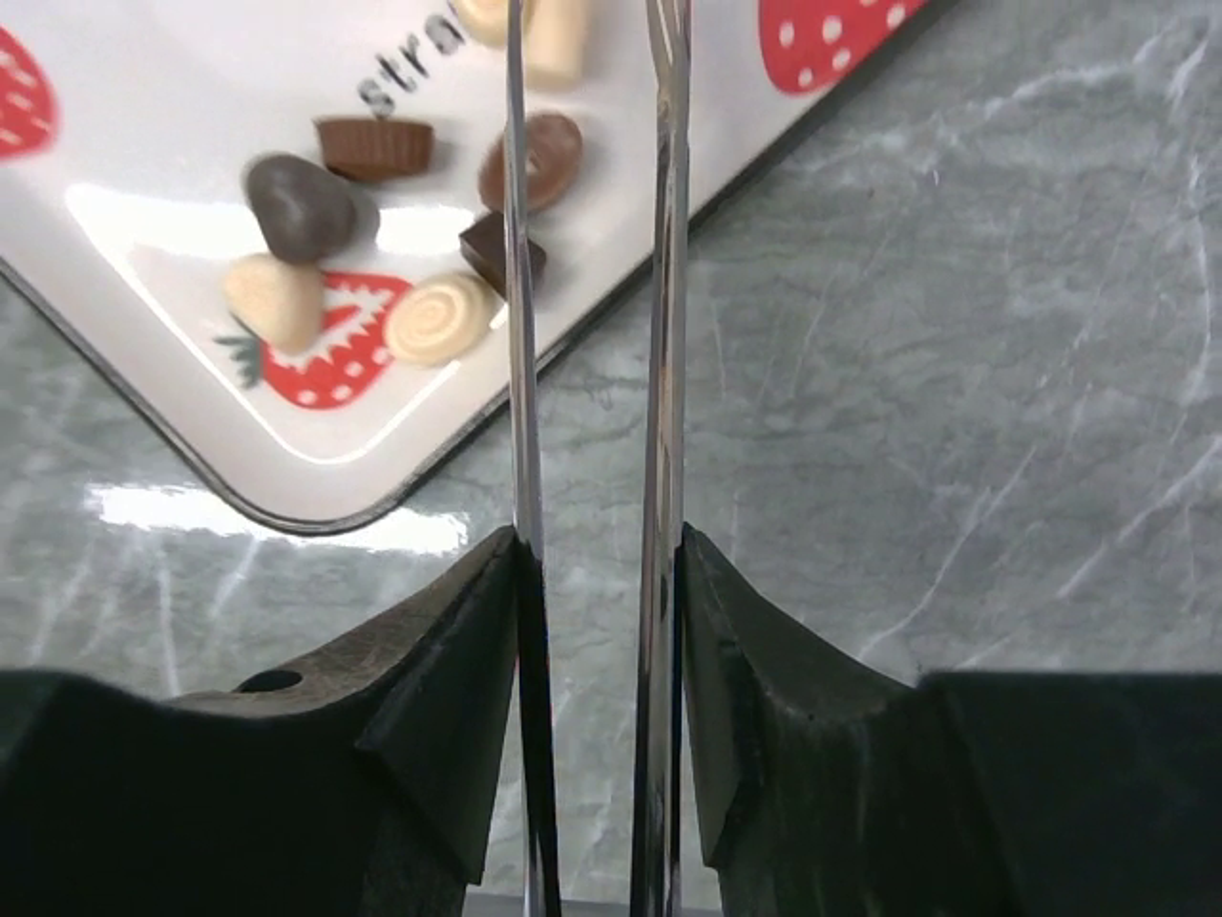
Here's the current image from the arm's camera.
Question: Suppose you stand behind the camera facing the same way. Which shoulder, left or right, is the white strawberry tray located at (x=138, y=104) closer to?
Answer: Left

Question: Sweeping your eyes across from the left edge, would the white strawberry tray located at (x=138, y=104) be seen after or before the midpoint?
Answer: Before

